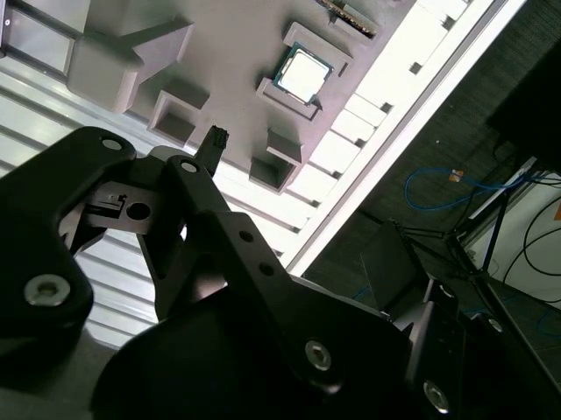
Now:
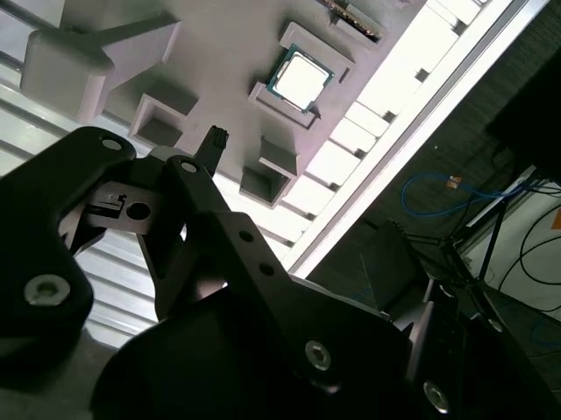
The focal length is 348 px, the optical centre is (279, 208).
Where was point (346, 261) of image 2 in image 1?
[351, 256]
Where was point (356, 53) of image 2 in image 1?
[353, 49]
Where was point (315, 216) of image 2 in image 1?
[319, 203]
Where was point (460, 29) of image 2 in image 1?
[449, 24]
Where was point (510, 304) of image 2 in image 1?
[515, 296]
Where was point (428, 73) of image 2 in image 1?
[421, 66]
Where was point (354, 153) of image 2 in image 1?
[354, 142]
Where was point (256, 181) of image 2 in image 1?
[264, 170]
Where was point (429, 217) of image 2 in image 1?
[432, 211]
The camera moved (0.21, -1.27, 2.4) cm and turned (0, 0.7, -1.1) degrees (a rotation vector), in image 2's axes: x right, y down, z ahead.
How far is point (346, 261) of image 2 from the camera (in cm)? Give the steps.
Same point in image 1: (351, 256)
Lens distortion: small
Without the rotation = (351, 256) rotated by (0, -0.7, 1.1) degrees = (346, 257)
Parallax in y = 257 − 261 = -4 px, too small to triangulate
Depth by eye ≈ 152.5 cm
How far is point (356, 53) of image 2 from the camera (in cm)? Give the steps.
Same point in image 1: (353, 49)
Lens distortion: small
Without the rotation = (353, 49) rotated by (0, -0.7, 1.1) degrees = (352, 51)
Parallax in x = 352 − 356 = -4 px, too small to triangulate
Depth by eye ≈ 25.9 cm
